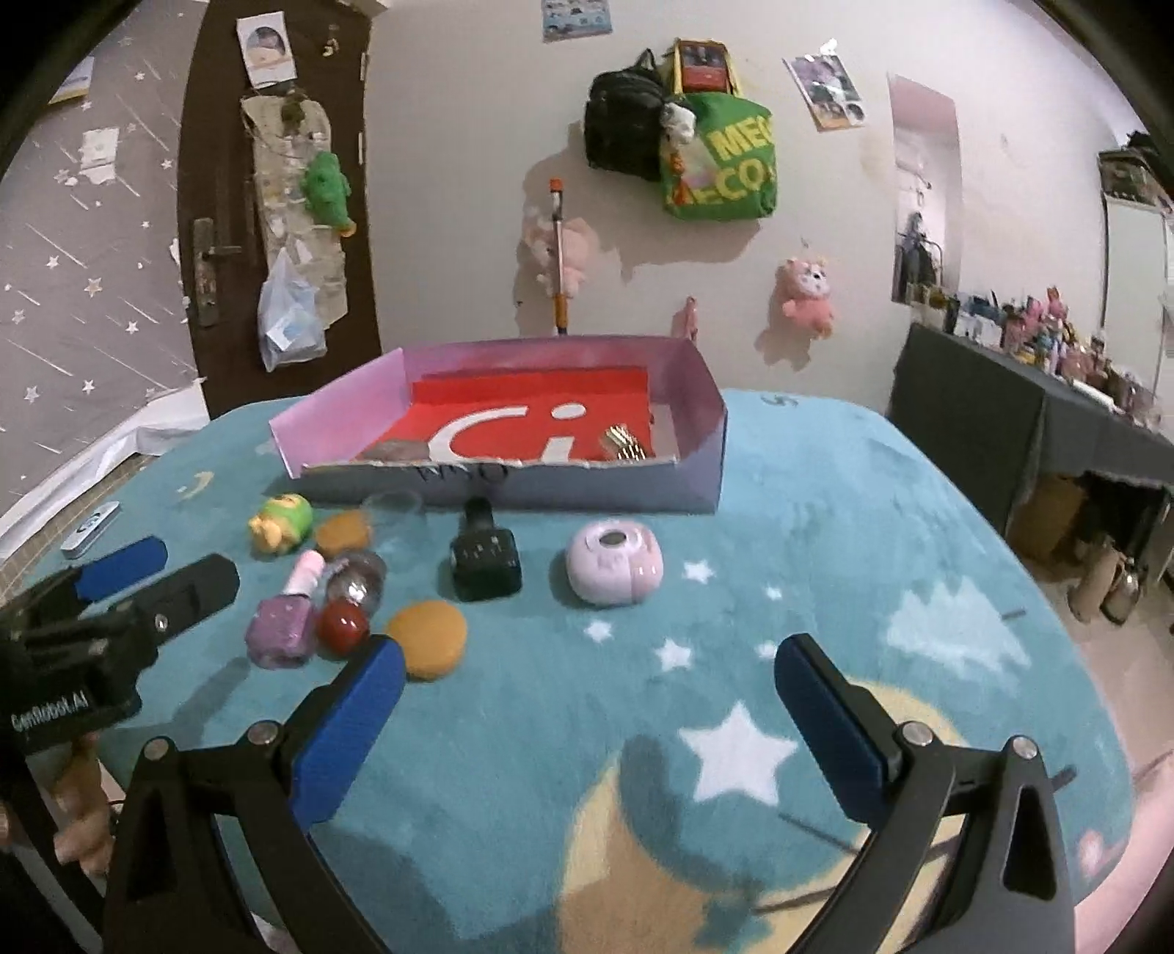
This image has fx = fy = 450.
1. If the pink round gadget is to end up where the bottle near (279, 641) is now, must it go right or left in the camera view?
left
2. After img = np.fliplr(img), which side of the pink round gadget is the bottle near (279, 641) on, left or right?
right
